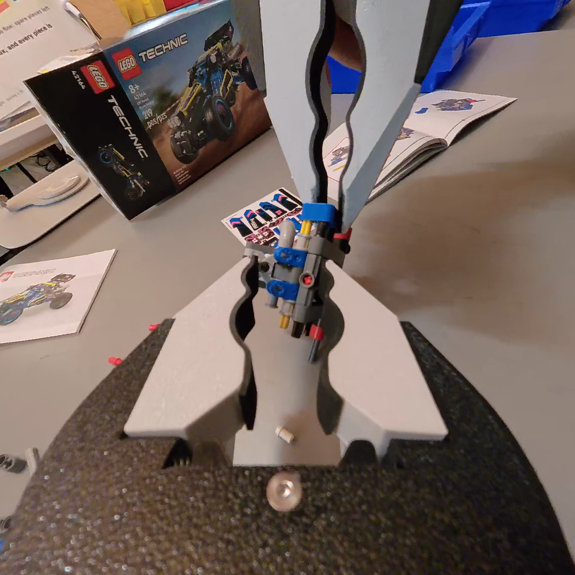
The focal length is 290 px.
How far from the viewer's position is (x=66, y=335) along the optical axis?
0.794ft

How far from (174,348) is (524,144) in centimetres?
37.4

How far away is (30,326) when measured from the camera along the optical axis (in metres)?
0.255

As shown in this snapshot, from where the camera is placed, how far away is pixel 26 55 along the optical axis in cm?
30.2

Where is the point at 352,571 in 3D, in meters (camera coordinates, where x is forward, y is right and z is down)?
(0.041, 0.009, 0.041)

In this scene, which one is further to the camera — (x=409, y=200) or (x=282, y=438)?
(x=409, y=200)

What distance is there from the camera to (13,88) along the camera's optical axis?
29.3 cm

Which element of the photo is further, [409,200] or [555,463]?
[409,200]

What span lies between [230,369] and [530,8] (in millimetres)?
801

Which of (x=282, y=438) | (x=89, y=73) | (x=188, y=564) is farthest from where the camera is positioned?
(x=89, y=73)

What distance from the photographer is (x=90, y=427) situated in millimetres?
63

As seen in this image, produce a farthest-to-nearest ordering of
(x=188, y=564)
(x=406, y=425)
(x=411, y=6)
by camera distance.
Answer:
(x=411, y=6) → (x=406, y=425) → (x=188, y=564)

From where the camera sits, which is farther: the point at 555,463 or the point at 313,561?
the point at 555,463

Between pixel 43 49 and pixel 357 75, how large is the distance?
0.389 metres

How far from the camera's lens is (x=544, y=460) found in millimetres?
132

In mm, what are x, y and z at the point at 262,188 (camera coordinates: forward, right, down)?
(333, -29, -112)

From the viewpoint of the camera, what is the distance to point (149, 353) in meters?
0.082

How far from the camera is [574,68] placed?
371 mm

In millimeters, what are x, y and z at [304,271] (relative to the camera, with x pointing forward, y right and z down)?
(136, 8, -7)

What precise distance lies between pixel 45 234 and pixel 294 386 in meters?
0.380

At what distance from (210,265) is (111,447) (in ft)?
0.707

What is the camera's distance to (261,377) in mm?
186

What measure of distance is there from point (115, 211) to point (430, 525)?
422 millimetres
